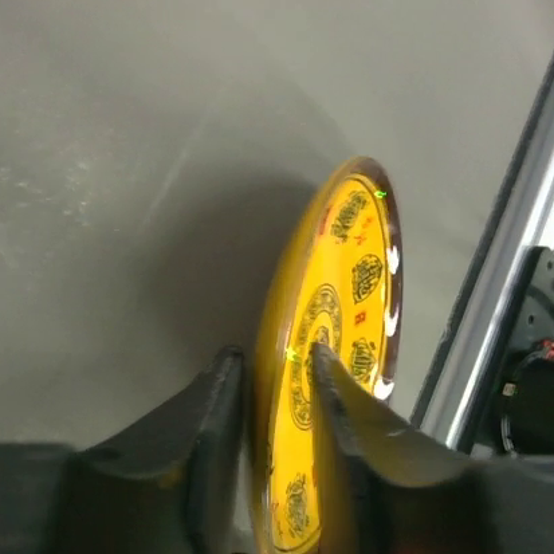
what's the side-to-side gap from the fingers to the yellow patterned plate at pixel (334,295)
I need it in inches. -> Right by 0.9 in
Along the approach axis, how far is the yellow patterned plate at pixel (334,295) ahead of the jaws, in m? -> 0.041 m
